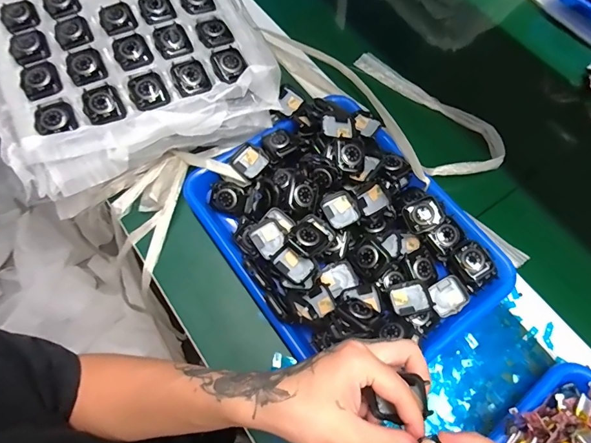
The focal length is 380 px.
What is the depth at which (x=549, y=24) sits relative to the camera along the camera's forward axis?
0.63 m

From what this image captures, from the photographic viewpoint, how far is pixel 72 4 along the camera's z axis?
0.50 m

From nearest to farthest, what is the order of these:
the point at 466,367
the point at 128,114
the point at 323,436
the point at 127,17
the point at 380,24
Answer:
1. the point at 323,436
2. the point at 466,367
3. the point at 128,114
4. the point at 127,17
5. the point at 380,24

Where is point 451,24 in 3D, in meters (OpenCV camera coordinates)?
(0.332, -0.409, 0.794)

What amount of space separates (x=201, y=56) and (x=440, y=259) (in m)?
0.36

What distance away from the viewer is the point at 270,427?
26.6 cm

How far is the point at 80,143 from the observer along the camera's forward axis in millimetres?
427

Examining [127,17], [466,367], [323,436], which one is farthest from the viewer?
[127,17]

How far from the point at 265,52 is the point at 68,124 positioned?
23.3cm

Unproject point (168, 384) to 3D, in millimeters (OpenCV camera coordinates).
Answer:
(-99, 131, 309)

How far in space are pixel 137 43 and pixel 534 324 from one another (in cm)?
55.0

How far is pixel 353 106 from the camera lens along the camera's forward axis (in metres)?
0.49

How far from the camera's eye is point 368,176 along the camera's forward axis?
0.44 m

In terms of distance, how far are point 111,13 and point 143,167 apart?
0.18 m

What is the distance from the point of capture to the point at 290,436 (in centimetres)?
26.2

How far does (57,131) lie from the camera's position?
430 mm

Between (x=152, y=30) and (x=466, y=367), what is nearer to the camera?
(x=466, y=367)

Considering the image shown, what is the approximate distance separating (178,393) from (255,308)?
141 mm

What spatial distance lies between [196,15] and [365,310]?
0.40m

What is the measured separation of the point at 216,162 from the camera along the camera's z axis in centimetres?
47.8

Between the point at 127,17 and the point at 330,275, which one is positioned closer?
the point at 330,275

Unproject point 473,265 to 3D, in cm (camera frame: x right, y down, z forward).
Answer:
(19.5, 4.9, 39.7)

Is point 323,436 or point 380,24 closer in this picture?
point 323,436
